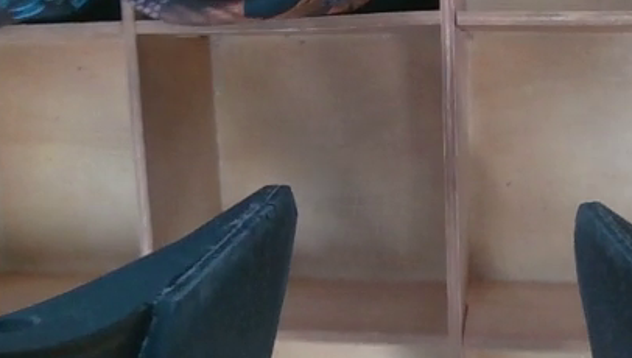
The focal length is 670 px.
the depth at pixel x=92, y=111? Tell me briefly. 243 mm.
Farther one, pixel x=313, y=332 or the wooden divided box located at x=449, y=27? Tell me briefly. Pixel x=313, y=332 sits farther back.
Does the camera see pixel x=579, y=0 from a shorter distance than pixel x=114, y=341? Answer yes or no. no
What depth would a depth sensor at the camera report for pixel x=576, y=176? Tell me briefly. I'd say 206 mm.
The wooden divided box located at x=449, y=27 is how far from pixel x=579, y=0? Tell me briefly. About 56 mm.
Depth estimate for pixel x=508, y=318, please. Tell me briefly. Pixel x=508, y=318 sits about 196 mm away.
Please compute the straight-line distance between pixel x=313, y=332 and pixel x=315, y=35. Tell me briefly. Roughly 91 mm.
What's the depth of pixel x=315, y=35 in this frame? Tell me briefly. About 215 mm.
